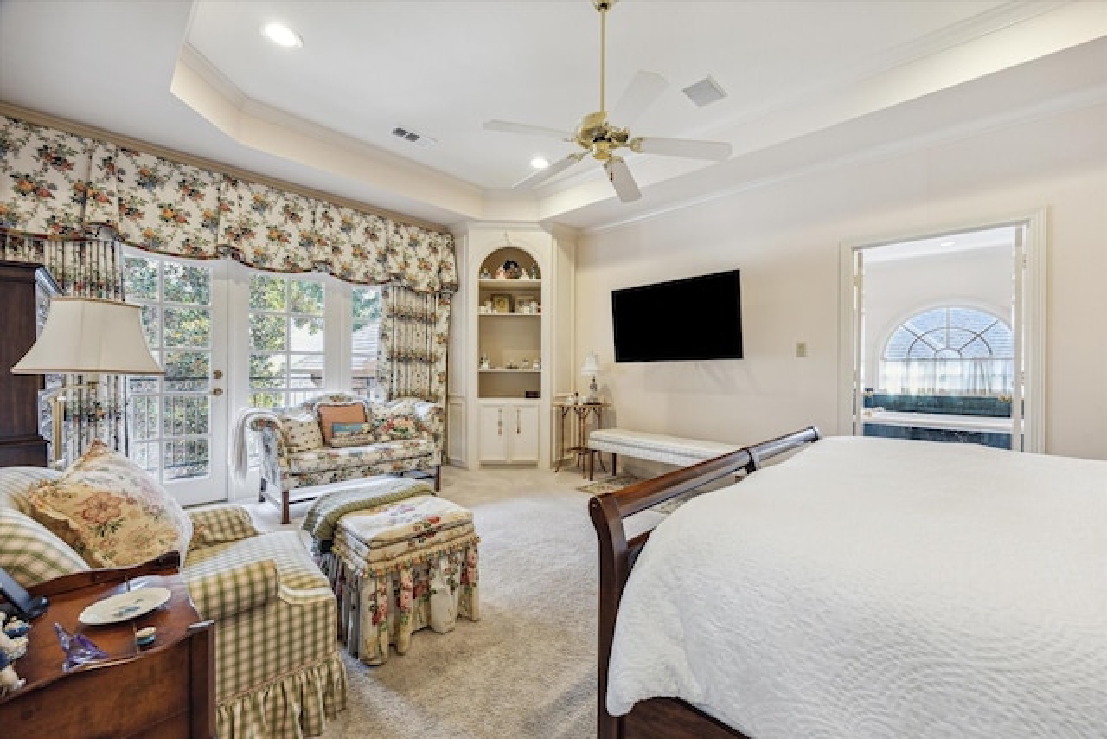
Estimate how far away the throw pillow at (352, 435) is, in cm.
400.4
